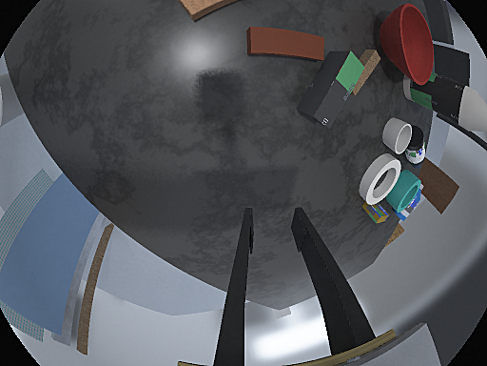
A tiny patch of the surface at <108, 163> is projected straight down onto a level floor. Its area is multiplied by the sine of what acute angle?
90°.

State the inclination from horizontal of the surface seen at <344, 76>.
1°.

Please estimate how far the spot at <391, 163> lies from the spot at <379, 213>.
115 mm.

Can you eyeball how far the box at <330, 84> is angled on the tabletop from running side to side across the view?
63°.

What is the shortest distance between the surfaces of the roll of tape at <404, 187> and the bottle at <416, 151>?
29 mm.

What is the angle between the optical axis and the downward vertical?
38°.

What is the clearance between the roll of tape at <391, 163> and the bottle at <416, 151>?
29 mm.

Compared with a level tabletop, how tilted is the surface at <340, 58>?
90°.

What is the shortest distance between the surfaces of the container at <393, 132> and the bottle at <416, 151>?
10 mm.

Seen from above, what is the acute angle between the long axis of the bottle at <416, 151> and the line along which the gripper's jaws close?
35°.

